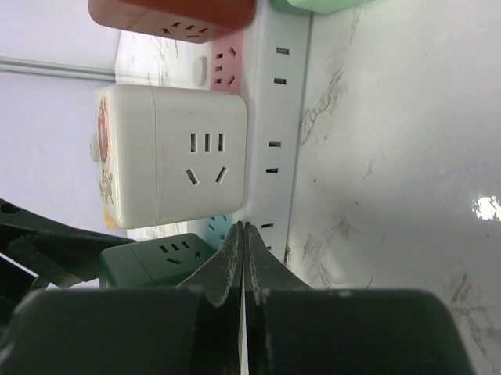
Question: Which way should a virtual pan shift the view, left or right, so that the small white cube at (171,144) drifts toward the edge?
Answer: Right.

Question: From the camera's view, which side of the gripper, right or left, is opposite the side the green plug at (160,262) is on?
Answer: Right.

